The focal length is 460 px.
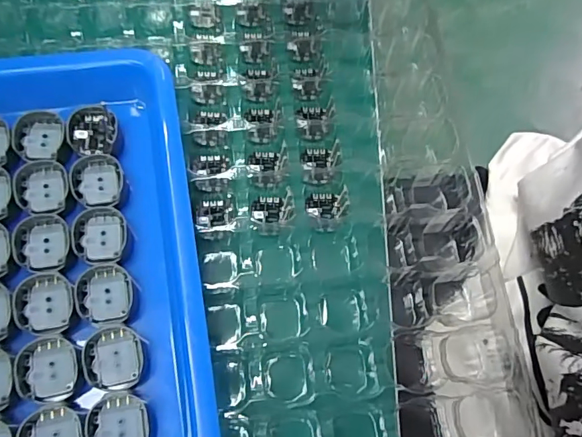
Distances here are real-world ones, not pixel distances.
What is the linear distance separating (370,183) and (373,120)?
0.051m

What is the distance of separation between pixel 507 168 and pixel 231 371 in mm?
316

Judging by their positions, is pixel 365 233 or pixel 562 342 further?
pixel 562 342

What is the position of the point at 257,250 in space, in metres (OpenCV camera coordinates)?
(-0.020, 0.019, 0.261)

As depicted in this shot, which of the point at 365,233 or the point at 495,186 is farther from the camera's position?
the point at 495,186

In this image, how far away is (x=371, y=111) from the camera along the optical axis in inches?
12.00

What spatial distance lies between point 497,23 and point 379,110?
1.225 meters

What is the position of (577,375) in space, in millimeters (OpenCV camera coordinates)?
(180, 99, 282)

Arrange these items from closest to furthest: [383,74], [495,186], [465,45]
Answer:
[383,74], [495,186], [465,45]

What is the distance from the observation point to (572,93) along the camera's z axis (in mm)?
1245

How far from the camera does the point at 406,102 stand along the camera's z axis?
304 mm

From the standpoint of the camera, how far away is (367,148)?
11.53 inches

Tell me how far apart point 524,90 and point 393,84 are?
3.567 feet

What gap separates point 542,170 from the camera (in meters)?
0.348

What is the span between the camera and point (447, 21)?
129.6 cm

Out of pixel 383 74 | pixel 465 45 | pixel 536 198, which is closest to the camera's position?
pixel 383 74

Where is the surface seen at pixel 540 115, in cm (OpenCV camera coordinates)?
(64.5, -26.3, 120.9)

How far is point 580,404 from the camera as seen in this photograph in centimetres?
26.8

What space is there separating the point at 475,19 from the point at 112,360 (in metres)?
1.396

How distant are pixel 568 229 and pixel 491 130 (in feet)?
3.106

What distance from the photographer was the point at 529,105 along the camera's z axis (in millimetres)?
1207

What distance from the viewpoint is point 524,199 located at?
1.173 ft
